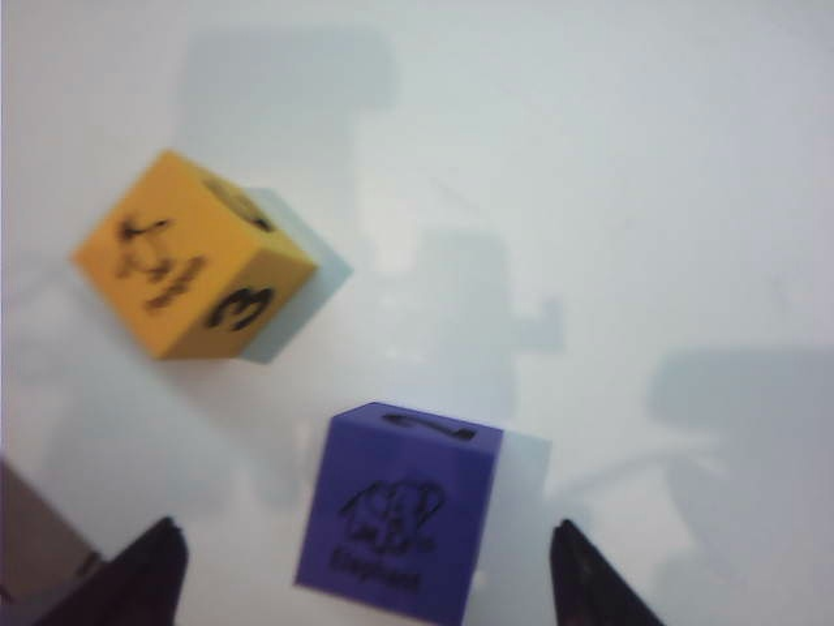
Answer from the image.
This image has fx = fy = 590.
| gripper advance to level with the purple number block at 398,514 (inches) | 2.1 |
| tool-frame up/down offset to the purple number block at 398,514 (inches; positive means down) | 2.3 |
